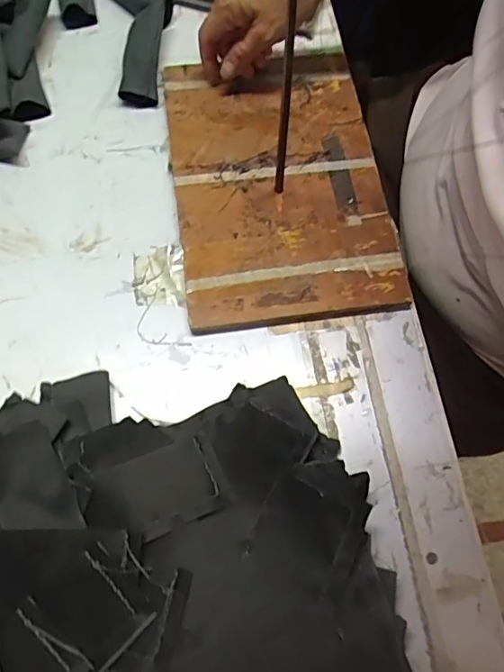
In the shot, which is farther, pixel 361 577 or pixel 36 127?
pixel 36 127

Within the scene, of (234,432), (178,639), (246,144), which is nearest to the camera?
(178,639)

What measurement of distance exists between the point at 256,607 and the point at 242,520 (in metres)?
0.047

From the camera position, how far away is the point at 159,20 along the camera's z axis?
1.664 ft

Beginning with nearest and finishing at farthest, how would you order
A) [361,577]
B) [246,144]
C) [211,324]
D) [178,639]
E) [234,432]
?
1. [178,639]
2. [361,577]
3. [234,432]
4. [211,324]
5. [246,144]

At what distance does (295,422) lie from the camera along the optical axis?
0.380 metres

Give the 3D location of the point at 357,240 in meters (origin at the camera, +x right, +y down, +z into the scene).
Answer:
(0.088, -0.080, 0.443)

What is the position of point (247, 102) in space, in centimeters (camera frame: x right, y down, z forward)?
(-0.5, -21.5, 49.1)

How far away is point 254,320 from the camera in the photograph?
416 mm

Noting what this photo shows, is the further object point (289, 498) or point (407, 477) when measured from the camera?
point (407, 477)

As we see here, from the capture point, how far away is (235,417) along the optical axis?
380mm

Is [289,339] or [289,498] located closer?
[289,498]

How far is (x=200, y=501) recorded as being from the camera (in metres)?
0.327

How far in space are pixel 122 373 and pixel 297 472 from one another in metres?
0.151

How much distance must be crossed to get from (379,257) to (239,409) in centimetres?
17.1

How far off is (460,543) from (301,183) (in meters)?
0.307

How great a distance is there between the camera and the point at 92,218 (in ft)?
1.487

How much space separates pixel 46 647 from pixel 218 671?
9.3cm

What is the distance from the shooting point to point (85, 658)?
0.923ft

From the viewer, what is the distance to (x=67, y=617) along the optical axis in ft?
0.953

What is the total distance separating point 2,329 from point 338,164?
313 mm

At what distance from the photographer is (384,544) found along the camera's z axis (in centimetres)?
36.1

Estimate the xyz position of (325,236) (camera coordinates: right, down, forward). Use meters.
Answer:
(0.061, -0.083, 0.443)
